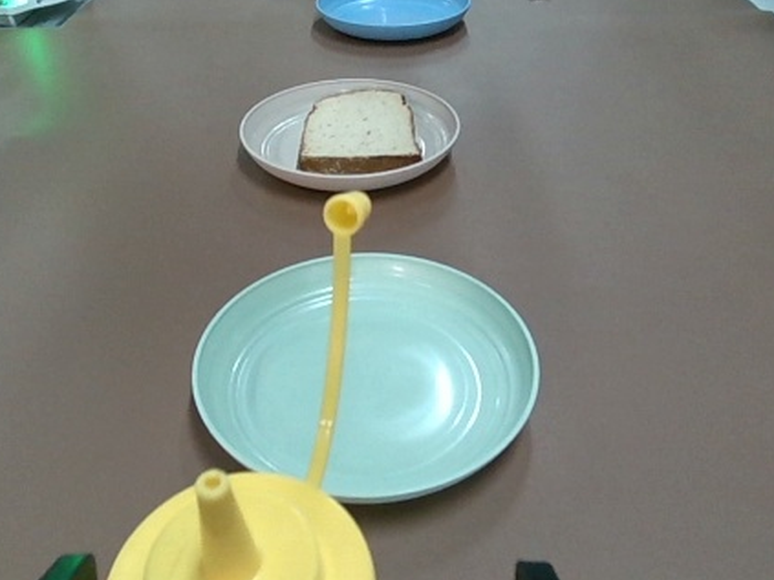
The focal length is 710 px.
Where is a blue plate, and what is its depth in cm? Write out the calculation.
Pixel: (388, 10)
Edge pixels: (317, 8), (469, 8)
Size in pixels = 469 - 317 = 152 px
Physical size ≈ 19.4 cm
Depth = focal length * physical size / size in pixels = 710 * 19.4 / 152 = 90.6 cm
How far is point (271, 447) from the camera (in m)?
0.384
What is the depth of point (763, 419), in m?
0.402
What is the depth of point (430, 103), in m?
0.686
